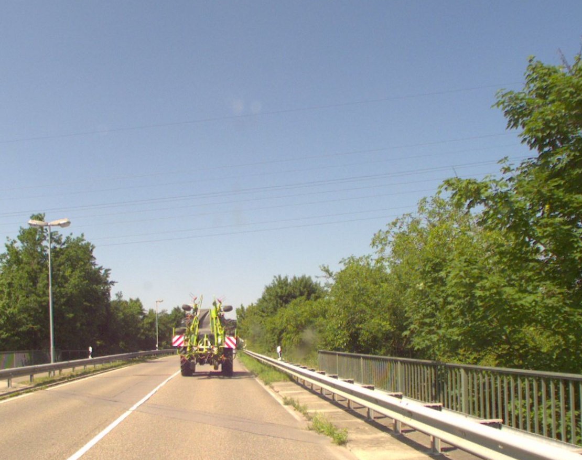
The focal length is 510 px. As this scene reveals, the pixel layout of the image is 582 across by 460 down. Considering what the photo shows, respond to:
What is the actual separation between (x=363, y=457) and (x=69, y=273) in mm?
35829

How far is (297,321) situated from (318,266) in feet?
57.3

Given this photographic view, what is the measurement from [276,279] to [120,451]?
3560cm

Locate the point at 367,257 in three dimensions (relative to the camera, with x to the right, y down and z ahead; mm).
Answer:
(2427, 994, 17855)

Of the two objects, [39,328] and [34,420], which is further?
[39,328]

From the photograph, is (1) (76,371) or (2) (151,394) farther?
(1) (76,371)

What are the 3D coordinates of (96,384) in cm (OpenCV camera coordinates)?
(-700, 536, 1685)

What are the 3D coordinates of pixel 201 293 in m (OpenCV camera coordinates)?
(-3.71, 2.53, 20.50)

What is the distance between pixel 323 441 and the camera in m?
7.27

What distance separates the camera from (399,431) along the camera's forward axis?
764 centimetres

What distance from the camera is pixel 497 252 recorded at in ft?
26.7

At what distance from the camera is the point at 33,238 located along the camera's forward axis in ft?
107

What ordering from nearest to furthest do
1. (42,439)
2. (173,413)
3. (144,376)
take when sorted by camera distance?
1. (42,439)
2. (173,413)
3. (144,376)

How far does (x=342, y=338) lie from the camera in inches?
697

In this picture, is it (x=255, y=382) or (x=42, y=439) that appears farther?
(x=255, y=382)

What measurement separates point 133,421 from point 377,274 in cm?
904

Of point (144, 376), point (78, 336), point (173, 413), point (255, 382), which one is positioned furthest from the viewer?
point (78, 336)

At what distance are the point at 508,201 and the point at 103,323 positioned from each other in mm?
45514

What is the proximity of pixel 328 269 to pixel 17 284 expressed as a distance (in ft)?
72.9

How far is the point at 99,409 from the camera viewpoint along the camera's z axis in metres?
10.3

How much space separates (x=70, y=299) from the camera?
108 ft

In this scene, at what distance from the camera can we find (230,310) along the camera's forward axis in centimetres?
2060

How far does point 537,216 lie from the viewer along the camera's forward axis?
7.85 m
